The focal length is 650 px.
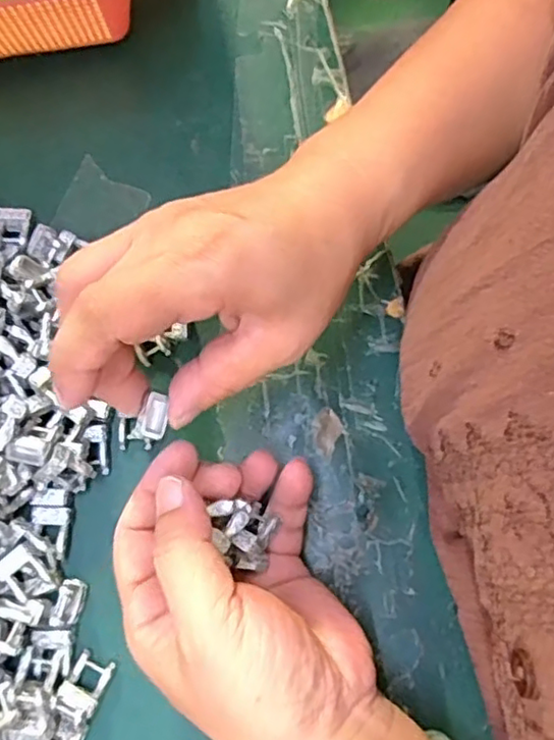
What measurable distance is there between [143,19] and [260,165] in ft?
0.382

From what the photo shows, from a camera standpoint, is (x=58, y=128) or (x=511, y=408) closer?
(x=511, y=408)

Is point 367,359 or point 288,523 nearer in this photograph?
point 288,523

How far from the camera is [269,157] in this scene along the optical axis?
13.28 inches

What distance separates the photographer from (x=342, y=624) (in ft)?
0.805

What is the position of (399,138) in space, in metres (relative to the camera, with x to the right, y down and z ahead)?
(0.048, -0.090, 0.250)

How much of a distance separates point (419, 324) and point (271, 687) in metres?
0.131

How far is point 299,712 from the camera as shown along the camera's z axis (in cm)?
20.9

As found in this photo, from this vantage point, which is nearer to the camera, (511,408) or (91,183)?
(511,408)

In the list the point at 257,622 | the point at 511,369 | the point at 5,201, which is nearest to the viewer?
the point at 511,369

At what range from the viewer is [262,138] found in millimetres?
340

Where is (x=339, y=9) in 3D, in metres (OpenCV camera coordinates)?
(0.126, -0.723, 1.269)

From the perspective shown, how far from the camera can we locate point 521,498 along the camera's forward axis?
0.619ft

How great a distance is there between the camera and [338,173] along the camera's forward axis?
9.54 inches

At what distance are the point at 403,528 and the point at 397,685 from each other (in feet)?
0.203

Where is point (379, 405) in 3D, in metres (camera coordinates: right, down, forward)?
(0.047, 0.016, 0.305)

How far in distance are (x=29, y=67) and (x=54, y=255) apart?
0.396 ft

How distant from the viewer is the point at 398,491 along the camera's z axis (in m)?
0.296

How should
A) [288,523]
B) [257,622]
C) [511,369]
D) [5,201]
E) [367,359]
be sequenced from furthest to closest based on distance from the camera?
[5,201] → [367,359] → [288,523] → [257,622] → [511,369]

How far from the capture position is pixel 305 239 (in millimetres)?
225

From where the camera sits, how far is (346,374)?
30.8 cm

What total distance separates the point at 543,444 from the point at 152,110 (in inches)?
10.66

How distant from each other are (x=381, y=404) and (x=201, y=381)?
3.94 inches
